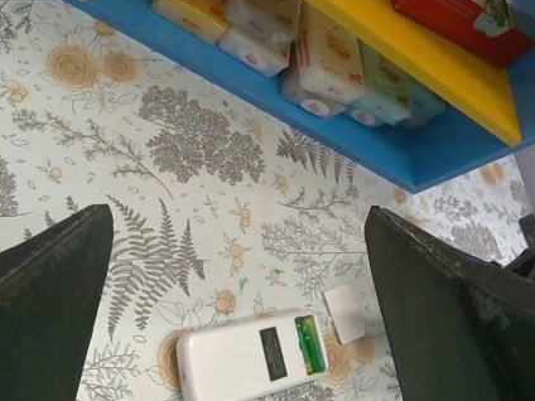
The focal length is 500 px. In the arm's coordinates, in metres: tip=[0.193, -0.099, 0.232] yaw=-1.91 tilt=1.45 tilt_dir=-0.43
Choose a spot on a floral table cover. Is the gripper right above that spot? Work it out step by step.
Floral table cover: pixel (5, 114)
Spot straight below the gripper: (29, 334)
Gap right in the image ≈ -0.049 m
Gap up in the image ≈ 0.142 m
Image right, in the arm's axes = (cos(yaw), sin(yaw)) = (cos(-1.91), sin(-1.91)) = (-0.333, -0.943)
Image up, in the arm's axes = (-sin(yaw), cos(yaw)) = (0.943, -0.333)
Move = gap right · image right + gap up · image up = -0.049 · (-0.333, -0.943) + 0.142 · (0.943, -0.333) = (0.150, -0.001) m
Goal = tip + move = (0.193, -0.099) + (0.150, -0.001) = (0.343, -0.100) m
Length of the move = √(0.150² + (-0.001)²) = 0.150 m
Lined up (within 0.02 m)? 0.150 ≥ 0.02, so no
